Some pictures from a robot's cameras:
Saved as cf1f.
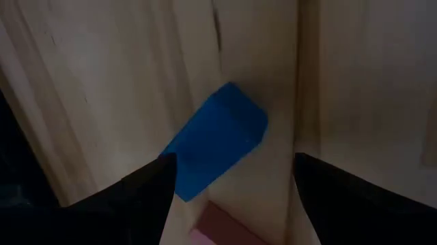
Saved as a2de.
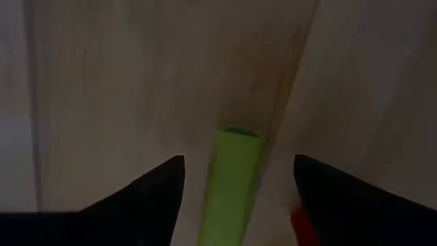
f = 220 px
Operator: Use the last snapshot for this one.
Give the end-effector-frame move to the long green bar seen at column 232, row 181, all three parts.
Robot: left by 0.3 cm, down by 1.6 cm, forward by 0.9 cm
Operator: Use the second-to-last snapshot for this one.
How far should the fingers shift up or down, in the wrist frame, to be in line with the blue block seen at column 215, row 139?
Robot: up by 1.7 cm
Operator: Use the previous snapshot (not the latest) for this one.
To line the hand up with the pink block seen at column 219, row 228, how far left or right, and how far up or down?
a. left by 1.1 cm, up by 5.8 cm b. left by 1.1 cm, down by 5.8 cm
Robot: b.
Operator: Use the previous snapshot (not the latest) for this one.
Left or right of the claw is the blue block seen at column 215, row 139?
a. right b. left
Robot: b.
